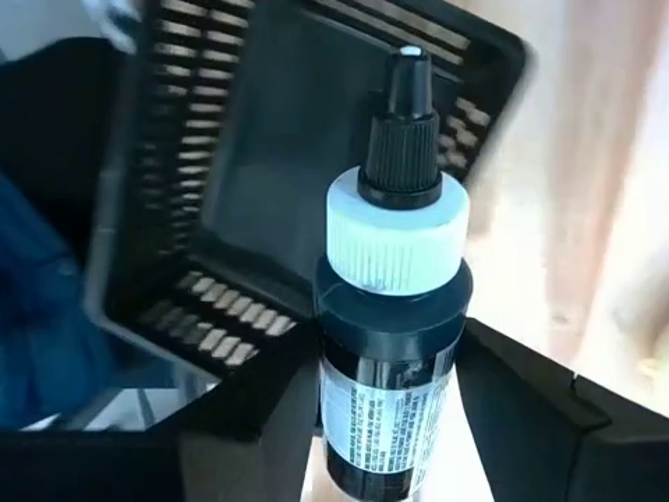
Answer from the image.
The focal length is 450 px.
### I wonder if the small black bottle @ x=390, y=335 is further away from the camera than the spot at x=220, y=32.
no

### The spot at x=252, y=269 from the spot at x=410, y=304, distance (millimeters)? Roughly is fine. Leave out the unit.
147

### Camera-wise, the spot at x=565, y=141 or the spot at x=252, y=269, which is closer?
spot at x=565, y=141

